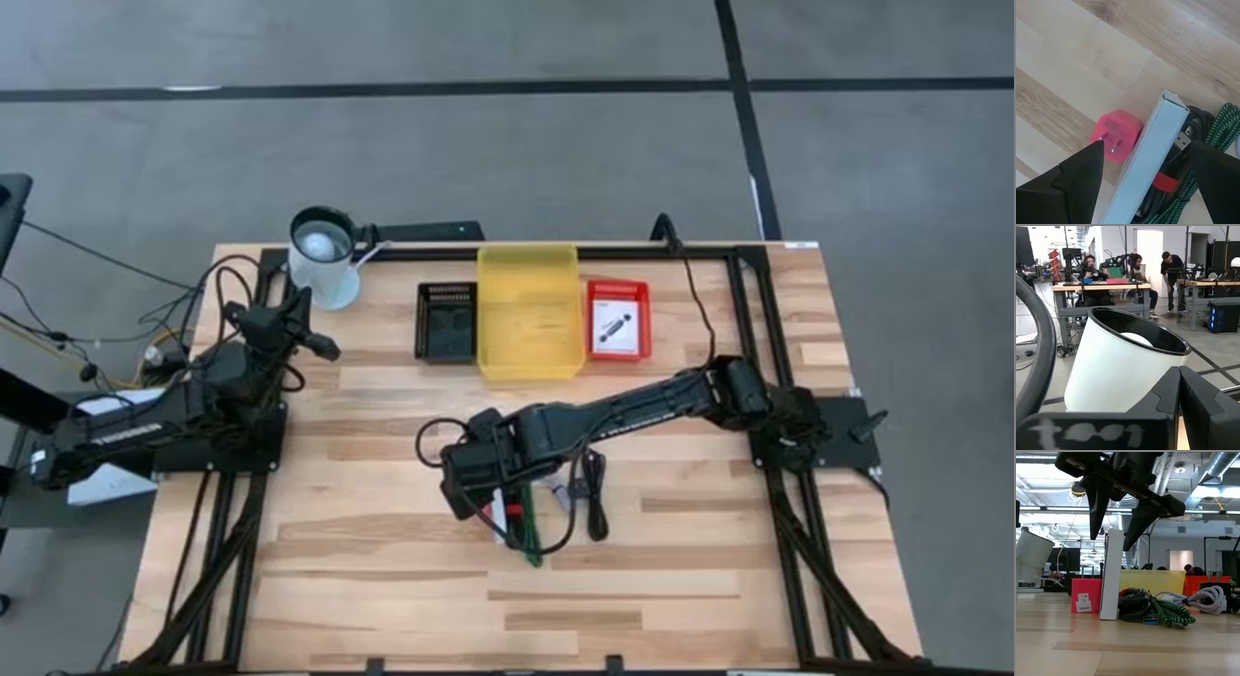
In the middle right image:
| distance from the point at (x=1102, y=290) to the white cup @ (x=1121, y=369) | 10.3 ft |
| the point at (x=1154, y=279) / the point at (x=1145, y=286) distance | 10.4 ft |
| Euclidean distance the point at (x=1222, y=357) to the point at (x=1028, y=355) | 8.3 ft |
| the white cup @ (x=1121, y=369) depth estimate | 0.5 ft |
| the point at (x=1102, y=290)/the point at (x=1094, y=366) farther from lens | the point at (x=1102, y=290) |
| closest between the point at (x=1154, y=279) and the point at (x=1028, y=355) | the point at (x=1028, y=355) |
